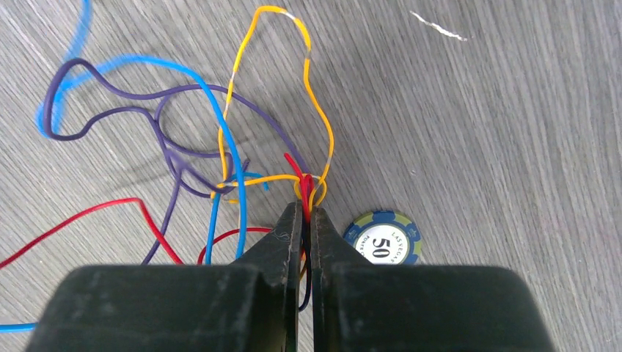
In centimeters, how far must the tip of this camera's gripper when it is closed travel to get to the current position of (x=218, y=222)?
4.3

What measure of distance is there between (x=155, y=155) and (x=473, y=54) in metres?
0.143

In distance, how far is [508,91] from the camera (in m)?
0.136

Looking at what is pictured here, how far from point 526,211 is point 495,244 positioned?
0.022 metres

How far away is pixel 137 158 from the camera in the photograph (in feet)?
0.465

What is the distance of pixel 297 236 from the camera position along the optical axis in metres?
0.104

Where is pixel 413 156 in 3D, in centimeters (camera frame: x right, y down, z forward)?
(4.6, -0.9, 14.4)

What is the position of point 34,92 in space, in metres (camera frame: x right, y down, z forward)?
(-0.116, -0.035, 0.131)

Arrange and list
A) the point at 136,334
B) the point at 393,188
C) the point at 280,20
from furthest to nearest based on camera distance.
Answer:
the point at 393,188 > the point at 280,20 > the point at 136,334

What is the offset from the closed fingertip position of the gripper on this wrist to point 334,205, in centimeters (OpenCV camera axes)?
(1.3, -0.3, 0.3)

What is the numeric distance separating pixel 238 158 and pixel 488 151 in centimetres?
11.2

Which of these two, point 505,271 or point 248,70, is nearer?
point 505,271

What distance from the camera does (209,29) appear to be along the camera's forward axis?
12.5 cm

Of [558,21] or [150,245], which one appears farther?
[150,245]

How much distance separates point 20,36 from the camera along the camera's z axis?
124 millimetres

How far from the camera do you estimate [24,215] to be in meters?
0.150

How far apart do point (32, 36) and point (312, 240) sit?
0.445 feet

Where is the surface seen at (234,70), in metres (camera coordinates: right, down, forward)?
(-0.032, -0.044, 0.129)

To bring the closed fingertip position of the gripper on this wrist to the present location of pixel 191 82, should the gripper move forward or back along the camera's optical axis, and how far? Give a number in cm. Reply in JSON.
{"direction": "back", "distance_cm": 1.8}

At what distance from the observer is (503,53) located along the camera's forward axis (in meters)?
0.130

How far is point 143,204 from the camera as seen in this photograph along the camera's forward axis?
5.87 inches

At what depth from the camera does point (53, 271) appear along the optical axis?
161 millimetres

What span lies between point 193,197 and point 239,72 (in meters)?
0.062

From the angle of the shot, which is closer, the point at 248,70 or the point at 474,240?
the point at 248,70

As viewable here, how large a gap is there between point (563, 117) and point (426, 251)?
87mm

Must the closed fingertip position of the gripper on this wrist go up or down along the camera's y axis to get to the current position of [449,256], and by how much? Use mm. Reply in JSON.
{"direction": "down", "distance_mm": 24}

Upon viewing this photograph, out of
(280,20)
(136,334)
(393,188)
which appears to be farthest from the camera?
(393,188)
